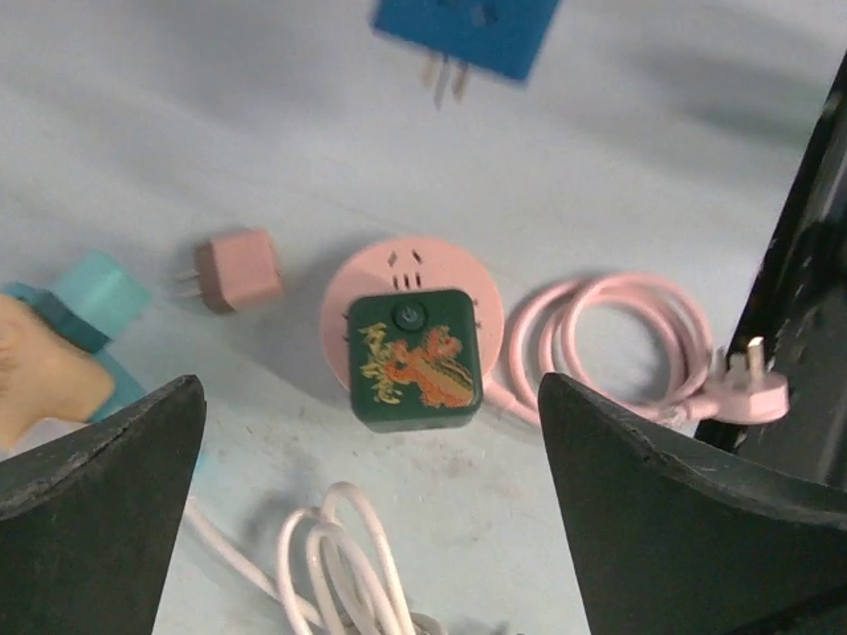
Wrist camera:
Which side of the blue cube socket is the plug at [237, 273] not on, right or left? Format: JSON
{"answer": "right"}
In a horizontally flipped copy of this photo, is the blue cube socket to the left or right of the plug? Format: JSON
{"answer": "left"}
Taking image rows numbered from the bottom, is the row of the blue cube socket minus the row of the plug negative or positive? Format: JSON
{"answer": "positive"}
With one ping from a sonar on the camera, would it pick up the echo off the blue cube socket before the one off the plug? Format: JSON
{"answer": "yes"}
Sorting the plug and the blue cube socket by pixel row counted from the top, smallest first, which ends up first in the list: the plug or the blue cube socket? Format: JSON
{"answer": "the blue cube socket"}
